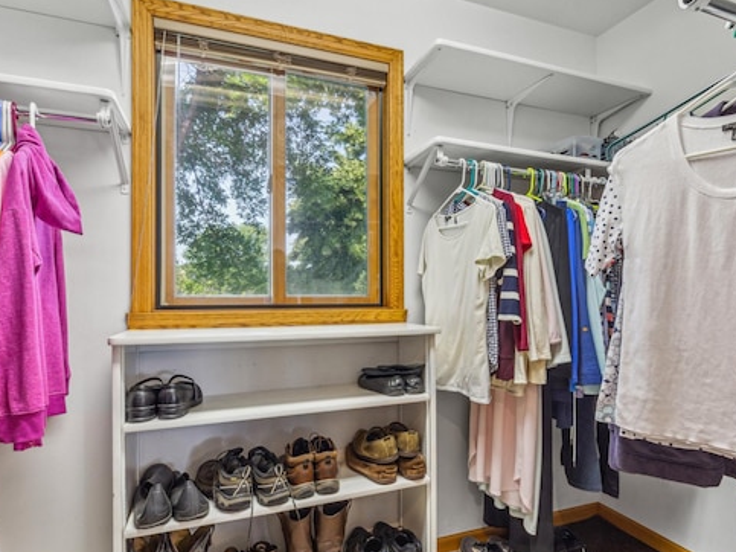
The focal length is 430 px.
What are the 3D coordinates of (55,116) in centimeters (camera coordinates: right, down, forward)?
(-94, -48, 138)

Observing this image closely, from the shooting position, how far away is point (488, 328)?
149 cm

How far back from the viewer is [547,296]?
1478 mm

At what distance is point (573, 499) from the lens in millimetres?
2110

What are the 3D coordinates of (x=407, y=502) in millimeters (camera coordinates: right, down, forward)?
(166, 932, 1741)

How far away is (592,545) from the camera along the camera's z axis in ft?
6.12

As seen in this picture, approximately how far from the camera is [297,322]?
68.5 inches

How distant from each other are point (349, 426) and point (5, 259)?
1238 mm

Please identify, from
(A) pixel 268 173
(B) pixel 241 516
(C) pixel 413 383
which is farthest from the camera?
(A) pixel 268 173

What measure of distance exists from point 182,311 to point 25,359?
1.79 ft

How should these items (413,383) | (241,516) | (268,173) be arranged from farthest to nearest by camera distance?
(268,173)
(413,383)
(241,516)

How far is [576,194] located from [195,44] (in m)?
1.67

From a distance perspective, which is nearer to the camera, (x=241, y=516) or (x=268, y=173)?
(x=241, y=516)

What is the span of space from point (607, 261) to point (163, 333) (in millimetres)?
1319

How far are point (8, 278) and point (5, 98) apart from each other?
0.64 metres

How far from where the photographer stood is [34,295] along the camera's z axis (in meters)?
1.14

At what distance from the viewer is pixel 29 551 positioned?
57.1 inches

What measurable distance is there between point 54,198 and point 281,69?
105cm

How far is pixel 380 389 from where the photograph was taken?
1572mm

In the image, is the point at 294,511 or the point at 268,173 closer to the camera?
the point at 294,511

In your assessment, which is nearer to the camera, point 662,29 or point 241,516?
point 241,516

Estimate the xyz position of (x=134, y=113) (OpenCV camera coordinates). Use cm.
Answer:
(-82, -57, 160)

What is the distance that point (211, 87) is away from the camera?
1807 millimetres
